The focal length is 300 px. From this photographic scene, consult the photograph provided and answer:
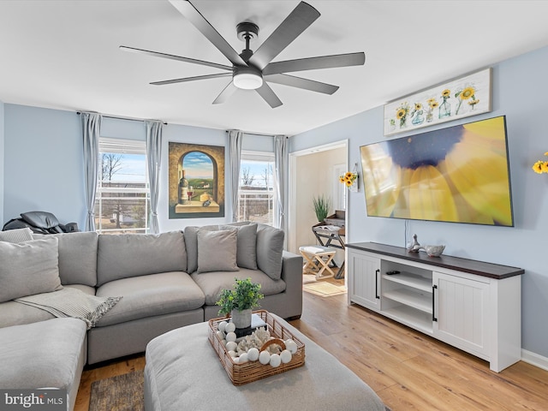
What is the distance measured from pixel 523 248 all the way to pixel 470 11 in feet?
6.06

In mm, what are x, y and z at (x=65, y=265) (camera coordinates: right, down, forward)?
(-1851, 536, 2633)

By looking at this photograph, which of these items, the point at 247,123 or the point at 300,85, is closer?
the point at 300,85

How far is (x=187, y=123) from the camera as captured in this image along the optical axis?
469 cm

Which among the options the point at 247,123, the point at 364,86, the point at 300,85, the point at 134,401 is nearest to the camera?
the point at 134,401

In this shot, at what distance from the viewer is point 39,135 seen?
386cm

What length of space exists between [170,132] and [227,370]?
404 centimetres

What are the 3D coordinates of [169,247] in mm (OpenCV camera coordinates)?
(-1106, 451, 3152)

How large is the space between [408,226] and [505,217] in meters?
1.04

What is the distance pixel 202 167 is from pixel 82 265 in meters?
2.56

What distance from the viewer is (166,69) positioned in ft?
8.93

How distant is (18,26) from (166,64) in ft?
3.27

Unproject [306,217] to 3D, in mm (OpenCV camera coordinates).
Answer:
(677, 237, 6090)

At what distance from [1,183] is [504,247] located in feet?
17.9

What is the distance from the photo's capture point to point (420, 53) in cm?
239

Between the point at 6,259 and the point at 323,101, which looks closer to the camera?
the point at 6,259

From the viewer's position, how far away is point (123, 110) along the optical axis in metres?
4.00

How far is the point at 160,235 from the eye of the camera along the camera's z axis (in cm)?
321

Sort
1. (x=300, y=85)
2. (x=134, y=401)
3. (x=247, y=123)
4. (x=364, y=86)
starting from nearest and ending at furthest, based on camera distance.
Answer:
(x=134, y=401), (x=300, y=85), (x=364, y=86), (x=247, y=123)

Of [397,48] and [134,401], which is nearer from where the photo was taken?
[134,401]

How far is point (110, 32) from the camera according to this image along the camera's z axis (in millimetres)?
2127

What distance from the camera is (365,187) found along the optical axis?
383cm

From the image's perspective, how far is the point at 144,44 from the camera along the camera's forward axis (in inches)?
89.7
